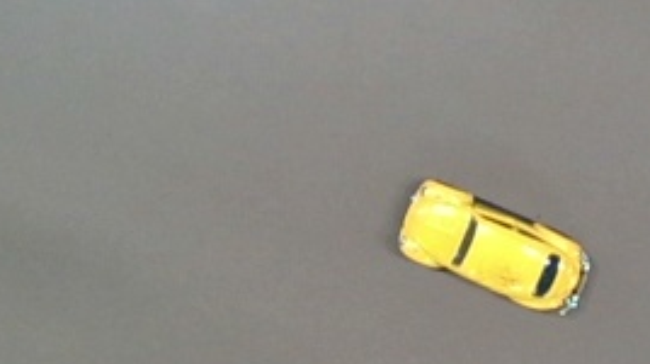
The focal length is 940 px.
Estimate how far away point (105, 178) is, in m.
0.573
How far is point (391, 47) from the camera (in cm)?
56.0
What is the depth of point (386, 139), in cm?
56.3
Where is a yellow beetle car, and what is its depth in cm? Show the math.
Location: (457, 231)
Endpoints: (408, 213), (583, 285)
Apparent size = √((583 - 408)² + (285 - 213)²) = 189 px
True size ≈ 10.8 cm
Distance = focal length × true size / apparent size = 940 × 10.8 / 189 = 53.7 cm
